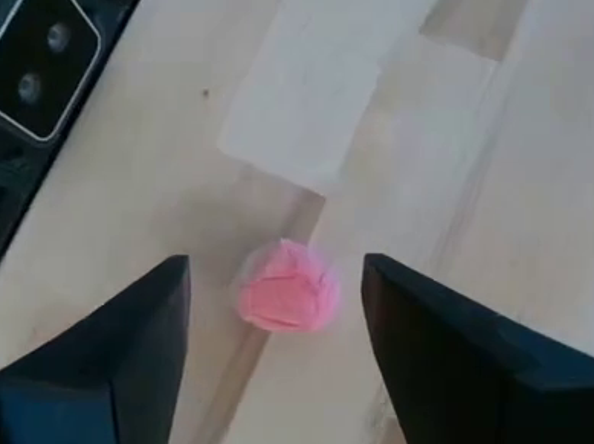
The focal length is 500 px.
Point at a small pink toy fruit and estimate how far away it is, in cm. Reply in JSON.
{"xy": [287, 286], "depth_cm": 14.5}
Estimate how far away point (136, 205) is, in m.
0.167
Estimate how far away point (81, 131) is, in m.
0.174
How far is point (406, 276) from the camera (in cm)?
9.2
